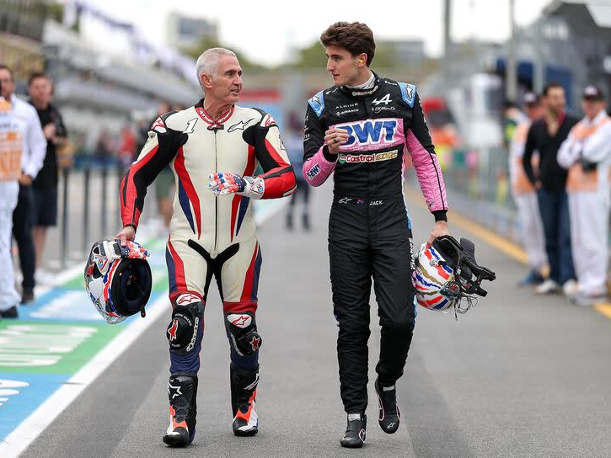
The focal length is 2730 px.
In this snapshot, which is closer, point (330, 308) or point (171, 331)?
point (171, 331)

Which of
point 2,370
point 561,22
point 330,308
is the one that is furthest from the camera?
point 561,22

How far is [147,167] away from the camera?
12.9 meters

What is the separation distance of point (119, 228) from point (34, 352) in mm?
22002

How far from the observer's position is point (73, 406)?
14.5 m

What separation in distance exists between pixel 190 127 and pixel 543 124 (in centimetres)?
1398

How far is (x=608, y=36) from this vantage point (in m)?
28.1

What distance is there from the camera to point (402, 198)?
1283 centimetres

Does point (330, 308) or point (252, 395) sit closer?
point (252, 395)

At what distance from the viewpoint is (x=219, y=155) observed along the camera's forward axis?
1273 cm

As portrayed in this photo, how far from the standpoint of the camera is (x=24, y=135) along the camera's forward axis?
2165cm

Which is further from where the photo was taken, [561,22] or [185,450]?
[561,22]

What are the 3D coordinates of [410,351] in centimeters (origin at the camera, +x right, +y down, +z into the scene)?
(73, 85, 1892)

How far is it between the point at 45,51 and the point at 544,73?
10.6 meters

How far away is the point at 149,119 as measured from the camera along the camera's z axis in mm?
41682

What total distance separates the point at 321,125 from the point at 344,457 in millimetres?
1612

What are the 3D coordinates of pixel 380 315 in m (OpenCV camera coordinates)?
(0.35, 0.40, 12.64)

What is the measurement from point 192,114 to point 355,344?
1.34 metres

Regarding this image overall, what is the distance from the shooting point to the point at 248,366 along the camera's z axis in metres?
13.3

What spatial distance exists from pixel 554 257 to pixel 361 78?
542 inches

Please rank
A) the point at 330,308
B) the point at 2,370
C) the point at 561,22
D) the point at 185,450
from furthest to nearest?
the point at 561,22 > the point at 330,308 > the point at 2,370 > the point at 185,450

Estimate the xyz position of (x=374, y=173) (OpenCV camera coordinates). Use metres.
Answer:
(0.32, -0.26, 12.58)

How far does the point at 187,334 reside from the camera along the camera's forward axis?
41.2ft
